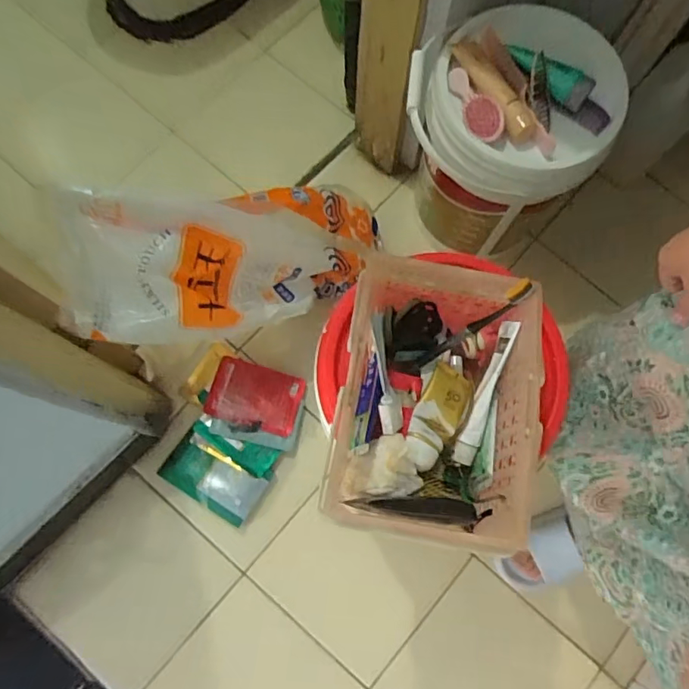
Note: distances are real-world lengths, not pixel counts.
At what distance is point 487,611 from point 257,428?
1.807ft

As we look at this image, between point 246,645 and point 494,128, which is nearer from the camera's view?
point 494,128

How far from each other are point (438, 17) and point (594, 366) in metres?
0.812

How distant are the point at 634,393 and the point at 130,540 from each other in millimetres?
920

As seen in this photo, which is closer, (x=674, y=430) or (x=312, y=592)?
(x=674, y=430)

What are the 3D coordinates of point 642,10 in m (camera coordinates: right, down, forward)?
(0.576, -0.644, 1.042)

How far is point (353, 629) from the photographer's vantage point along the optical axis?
37.52 inches

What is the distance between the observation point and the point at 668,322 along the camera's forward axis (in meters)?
0.512

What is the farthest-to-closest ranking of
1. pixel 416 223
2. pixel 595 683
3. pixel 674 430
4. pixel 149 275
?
pixel 416 223 > pixel 595 683 > pixel 149 275 > pixel 674 430

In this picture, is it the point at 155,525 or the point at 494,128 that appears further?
the point at 155,525

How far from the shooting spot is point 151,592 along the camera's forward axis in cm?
100.6

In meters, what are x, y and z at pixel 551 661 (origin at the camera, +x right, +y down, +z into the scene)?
(0.382, 0.585, 0.942)

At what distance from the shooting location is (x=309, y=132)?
129.2cm

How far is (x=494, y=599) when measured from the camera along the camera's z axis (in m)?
0.970

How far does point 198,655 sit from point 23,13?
1605 mm

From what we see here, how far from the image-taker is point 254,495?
38.77 inches

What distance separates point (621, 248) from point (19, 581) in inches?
59.57

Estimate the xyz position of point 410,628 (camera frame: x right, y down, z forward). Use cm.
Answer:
(12.2, 52.2, 94.9)

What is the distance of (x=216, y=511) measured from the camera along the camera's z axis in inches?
38.33

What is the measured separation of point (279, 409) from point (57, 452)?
0.381 meters

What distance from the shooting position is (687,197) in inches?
50.38

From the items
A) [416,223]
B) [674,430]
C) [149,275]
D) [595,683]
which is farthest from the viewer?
[416,223]

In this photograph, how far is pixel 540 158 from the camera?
31.87 inches
